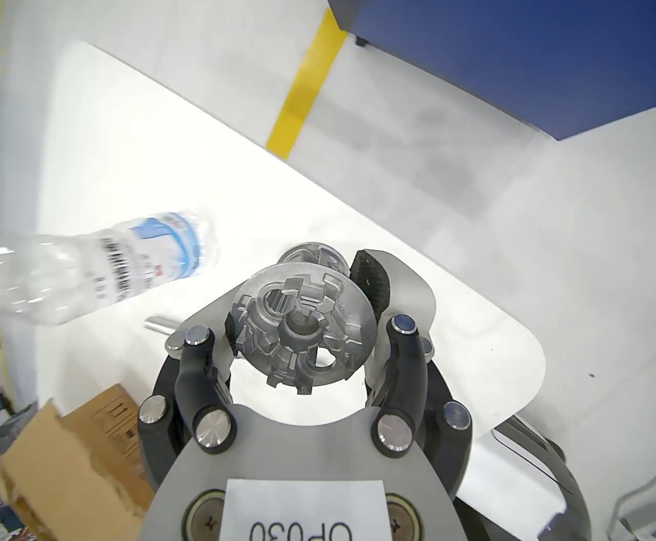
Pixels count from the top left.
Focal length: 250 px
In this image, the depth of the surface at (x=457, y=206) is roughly 70.4cm.
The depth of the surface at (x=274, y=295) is 9.9cm.
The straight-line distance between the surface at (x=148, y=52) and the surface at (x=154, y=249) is 127.8cm.
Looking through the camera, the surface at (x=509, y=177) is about 64.2cm away.
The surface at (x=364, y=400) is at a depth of 22.5cm.
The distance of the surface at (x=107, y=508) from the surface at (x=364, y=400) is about 27.5cm.
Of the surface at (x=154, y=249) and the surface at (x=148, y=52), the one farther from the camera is the surface at (x=148, y=52).
